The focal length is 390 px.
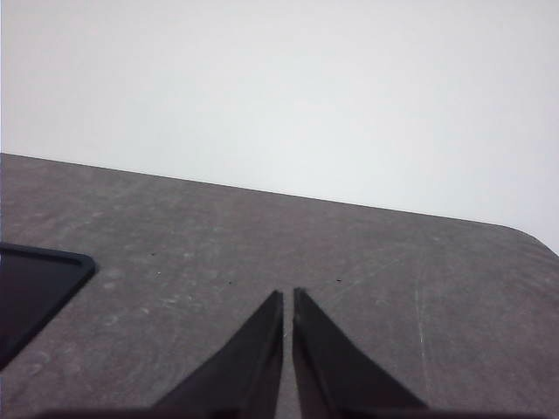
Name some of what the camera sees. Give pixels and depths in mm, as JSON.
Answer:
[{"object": "tray", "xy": [34, 280], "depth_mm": 391}]

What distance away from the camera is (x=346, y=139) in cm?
69.8

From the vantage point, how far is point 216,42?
65.4cm

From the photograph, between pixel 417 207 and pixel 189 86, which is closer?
pixel 189 86

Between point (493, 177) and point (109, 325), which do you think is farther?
point (493, 177)

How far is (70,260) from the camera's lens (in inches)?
16.82

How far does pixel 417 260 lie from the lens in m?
0.56

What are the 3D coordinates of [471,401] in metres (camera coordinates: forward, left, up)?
(0.327, -0.152, -0.159)

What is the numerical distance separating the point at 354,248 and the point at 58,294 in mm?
369

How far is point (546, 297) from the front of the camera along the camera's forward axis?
513 millimetres

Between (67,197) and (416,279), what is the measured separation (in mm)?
514

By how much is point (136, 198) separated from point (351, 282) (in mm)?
367

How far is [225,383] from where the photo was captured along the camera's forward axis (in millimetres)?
74

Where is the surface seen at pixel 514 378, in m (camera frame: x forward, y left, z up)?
(0.359, -0.205, -0.154)

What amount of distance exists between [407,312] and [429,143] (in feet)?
1.18

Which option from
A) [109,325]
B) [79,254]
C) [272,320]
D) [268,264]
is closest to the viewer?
[272,320]

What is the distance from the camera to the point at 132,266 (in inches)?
17.57

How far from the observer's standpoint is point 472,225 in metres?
0.73
